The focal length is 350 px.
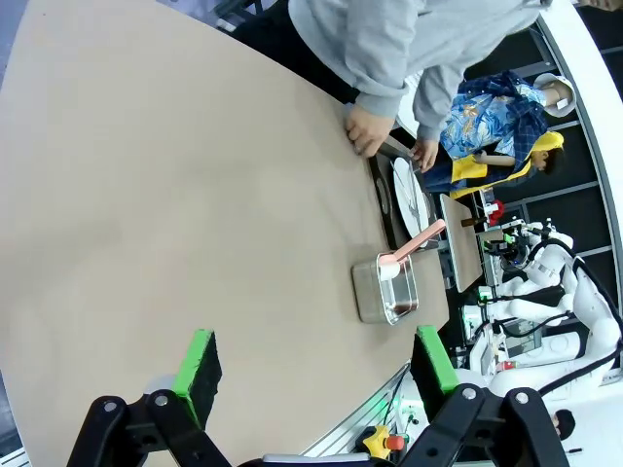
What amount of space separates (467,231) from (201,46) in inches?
96.42

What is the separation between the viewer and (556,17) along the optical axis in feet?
10.829

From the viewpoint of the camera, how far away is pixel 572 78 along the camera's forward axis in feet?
11.007

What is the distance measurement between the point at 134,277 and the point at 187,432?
9.04 inches

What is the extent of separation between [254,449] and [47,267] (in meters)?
0.283

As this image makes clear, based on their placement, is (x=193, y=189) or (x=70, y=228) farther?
(x=193, y=189)

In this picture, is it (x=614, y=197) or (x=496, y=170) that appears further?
(x=614, y=197)

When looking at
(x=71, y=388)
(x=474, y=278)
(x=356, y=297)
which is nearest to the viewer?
(x=71, y=388)

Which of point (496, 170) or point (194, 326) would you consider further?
point (496, 170)

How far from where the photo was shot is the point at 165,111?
346 millimetres

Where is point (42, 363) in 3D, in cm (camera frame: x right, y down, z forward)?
(-19.7, 9.2, 19.5)

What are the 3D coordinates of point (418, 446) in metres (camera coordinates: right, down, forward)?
(0.029, 0.056, 0.082)

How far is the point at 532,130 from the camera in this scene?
1.567 m

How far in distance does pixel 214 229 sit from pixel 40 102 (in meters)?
0.224

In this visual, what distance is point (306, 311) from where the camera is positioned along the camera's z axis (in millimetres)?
478

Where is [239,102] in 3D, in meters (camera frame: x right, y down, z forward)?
(-0.097, -0.187, 0.455)

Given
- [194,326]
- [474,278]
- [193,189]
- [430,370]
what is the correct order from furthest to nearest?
1. [474,278]
2. [193,189]
3. [194,326]
4. [430,370]

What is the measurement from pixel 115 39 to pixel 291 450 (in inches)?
20.52

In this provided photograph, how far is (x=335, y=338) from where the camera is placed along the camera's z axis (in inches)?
20.63

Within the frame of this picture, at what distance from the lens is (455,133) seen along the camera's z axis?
5.906 ft

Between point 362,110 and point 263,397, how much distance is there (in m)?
0.572

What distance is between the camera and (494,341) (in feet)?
7.752

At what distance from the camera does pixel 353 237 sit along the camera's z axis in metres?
0.646
